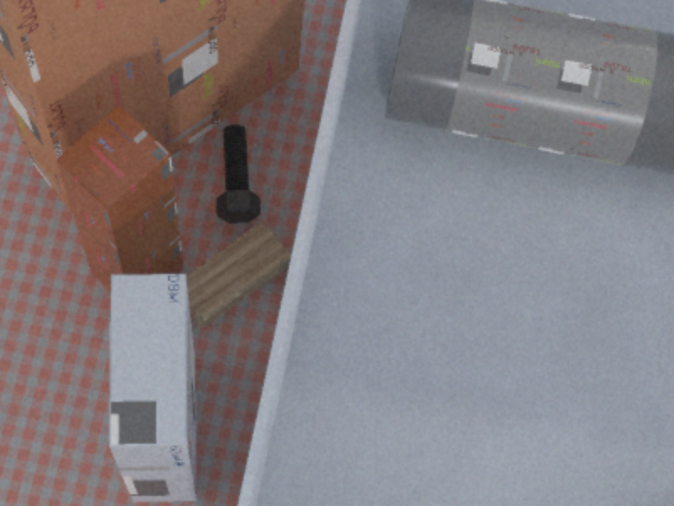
Operator: I'd like to know how much farther the block located at (236,273) is than the box located at (153,387) from where the camera is.
Robot: About 18.3 cm
Operator: Camera-wise, the spot at (572,426) or the spot at (153,14), which is closer?
Robot: The spot at (153,14)
Operator: what depth is the spot at (558,390) at
Robot: About 88.8 cm
Operator: From the block located at (236,273), how far is the box located at (153,387)?
Robot: About 19.3 cm
Operator: Say whether the spot at (486,261) sits closer to the lens than the spot at (170,194) does.
Robot: No
Operator: Can you estimate how far the spot at (153,14) is from the spot at (572,426)?
Robot: About 36.6 cm
Operator: Determine whether the spot at (110,106) is located at a distance greater than 130 cm from the camera.
Robot: No
